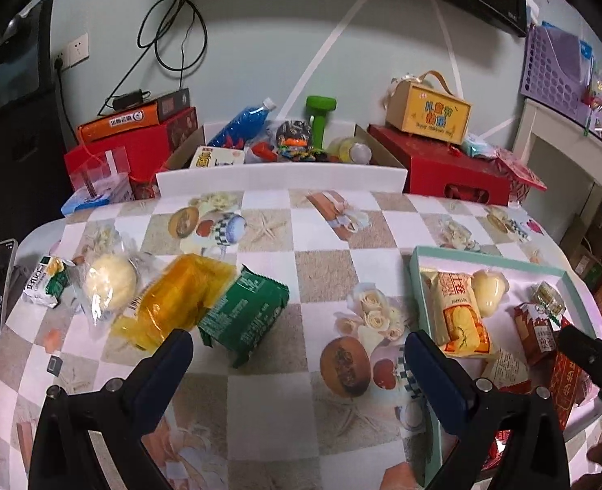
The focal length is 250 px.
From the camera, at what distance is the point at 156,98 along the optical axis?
37.1cm

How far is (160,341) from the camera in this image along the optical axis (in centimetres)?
15.4

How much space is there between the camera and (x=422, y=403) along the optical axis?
0.492ft

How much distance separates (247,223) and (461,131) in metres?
0.621

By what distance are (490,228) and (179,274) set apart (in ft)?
1.459

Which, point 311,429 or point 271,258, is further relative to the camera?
point 271,258

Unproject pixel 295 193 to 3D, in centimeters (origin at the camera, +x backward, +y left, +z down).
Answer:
(-34.3, 0.8, -7.2)

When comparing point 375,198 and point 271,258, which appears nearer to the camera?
point 271,258

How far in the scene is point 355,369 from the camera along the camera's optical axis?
17.5 cm

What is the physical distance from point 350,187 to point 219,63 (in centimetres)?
46.7

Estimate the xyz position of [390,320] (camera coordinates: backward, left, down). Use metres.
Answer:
(-0.211, -0.082, 0.068)

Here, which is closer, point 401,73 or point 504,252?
point 504,252

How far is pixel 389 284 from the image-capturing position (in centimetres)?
24.4

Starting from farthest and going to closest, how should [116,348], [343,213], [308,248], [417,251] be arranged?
[343,213] > [308,248] > [417,251] > [116,348]

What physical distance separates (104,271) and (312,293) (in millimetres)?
205

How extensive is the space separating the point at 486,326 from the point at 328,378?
0.176m

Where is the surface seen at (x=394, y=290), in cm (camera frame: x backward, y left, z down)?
(-23.9, -9.5, 4.5)

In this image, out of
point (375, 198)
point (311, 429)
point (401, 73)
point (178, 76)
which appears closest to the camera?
point (311, 429)

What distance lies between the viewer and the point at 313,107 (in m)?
0.534

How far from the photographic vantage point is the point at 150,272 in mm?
234

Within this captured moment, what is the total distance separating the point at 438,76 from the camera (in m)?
0.483

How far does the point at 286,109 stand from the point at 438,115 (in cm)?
39.0

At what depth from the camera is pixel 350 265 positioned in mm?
260
